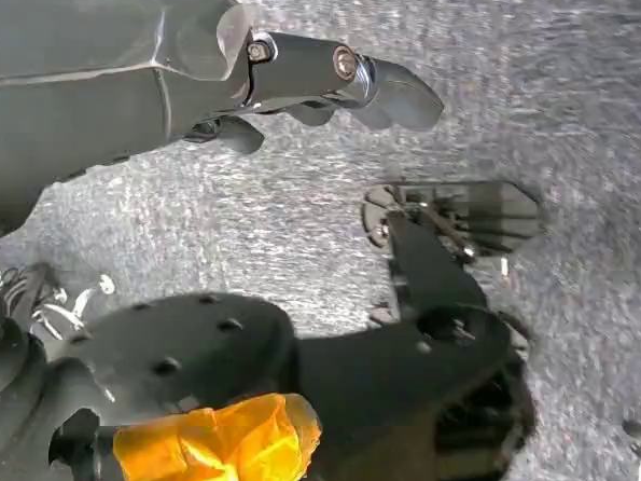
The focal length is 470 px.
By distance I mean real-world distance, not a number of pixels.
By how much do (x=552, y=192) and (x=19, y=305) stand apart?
3.787ft

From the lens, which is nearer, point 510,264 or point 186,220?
point 510,264

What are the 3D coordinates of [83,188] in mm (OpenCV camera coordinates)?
(-525, -116, 1026)

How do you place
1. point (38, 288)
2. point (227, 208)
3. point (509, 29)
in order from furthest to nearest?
point (38, 288)
point (227, 208)
point (509, 29)

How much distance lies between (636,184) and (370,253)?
0.364 m

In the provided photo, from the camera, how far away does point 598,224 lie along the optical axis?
57.1 cm

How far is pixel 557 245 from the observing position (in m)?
0.602

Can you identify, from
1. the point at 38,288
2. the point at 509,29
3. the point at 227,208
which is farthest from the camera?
the point at 38,288

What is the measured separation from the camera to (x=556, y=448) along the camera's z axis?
70.7 centimetres

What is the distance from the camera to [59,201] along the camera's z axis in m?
1.083

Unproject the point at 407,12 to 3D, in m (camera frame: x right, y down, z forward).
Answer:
(0.112, -0.292, 0.594)

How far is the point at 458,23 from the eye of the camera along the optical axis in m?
0.571

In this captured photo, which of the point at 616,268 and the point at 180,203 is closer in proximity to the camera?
the point at 616,268

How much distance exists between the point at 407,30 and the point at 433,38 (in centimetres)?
3.6

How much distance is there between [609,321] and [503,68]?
356 millimetres

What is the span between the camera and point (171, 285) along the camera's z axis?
0.995 meters

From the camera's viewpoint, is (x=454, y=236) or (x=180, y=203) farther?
(x=180, y=203)

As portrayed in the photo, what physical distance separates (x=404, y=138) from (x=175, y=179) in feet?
1.507

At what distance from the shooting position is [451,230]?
0.622 metres

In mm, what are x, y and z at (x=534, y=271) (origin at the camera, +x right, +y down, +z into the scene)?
(291, 42, 628)

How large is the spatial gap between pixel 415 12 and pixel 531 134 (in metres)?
0.213

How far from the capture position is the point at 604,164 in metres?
0.547

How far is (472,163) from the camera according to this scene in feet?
2.028
